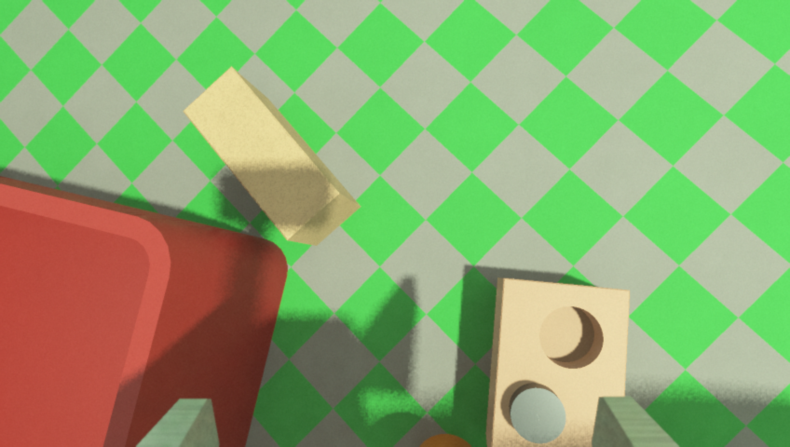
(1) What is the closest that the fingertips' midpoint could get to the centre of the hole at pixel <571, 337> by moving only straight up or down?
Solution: 2 inches
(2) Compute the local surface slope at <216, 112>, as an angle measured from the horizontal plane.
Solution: 0°
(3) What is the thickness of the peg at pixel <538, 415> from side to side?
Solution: 1 inch
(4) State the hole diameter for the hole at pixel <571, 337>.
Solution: 1 inch
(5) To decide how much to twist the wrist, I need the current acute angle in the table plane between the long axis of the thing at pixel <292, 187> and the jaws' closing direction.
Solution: 50°
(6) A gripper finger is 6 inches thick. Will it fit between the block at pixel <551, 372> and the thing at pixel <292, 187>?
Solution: no
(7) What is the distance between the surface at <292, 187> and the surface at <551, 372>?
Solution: 6 inches
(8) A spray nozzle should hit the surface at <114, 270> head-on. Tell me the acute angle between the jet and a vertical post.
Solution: 0°
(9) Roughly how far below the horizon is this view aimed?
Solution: 79°
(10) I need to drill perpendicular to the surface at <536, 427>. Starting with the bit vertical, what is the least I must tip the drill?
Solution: 0°
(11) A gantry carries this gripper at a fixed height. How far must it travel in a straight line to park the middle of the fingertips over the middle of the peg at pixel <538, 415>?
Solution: 2 inches
